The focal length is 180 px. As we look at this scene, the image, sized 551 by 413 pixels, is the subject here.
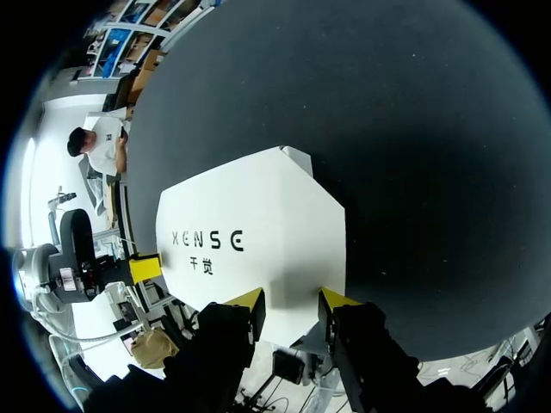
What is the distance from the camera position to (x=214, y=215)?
145 millimetres

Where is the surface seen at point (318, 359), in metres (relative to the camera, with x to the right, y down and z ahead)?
(0.191, 0.899, 0.904)

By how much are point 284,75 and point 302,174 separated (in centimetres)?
11.8

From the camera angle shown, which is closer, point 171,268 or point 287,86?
point 287,86

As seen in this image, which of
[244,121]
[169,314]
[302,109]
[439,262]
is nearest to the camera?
[439,262]

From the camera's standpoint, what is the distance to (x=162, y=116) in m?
0.269

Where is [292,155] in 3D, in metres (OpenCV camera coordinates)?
(0.003, -0.043, 0.116)

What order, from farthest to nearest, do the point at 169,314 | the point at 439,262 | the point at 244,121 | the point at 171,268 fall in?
the point at 169,314 → the point at 171,268 → the point at 244,121 → the point at 439,262

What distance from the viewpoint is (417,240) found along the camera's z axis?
4.35 inches

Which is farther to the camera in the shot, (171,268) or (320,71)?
(171,268)

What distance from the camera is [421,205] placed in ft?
0.347

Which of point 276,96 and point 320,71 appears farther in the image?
point 276,96

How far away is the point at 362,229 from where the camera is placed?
131 mm

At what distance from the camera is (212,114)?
190mm

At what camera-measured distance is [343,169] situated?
0.428 feet

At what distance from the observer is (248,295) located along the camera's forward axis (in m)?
0.094

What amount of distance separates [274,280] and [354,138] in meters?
0.121

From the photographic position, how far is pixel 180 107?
0.750 ft

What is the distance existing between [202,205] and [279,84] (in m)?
0.138

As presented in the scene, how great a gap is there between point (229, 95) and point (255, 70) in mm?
44

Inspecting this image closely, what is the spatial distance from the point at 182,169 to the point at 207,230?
0.149m

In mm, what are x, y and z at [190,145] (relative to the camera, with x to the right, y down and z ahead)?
(-141, -107, 218)

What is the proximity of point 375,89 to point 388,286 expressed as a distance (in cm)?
16.0
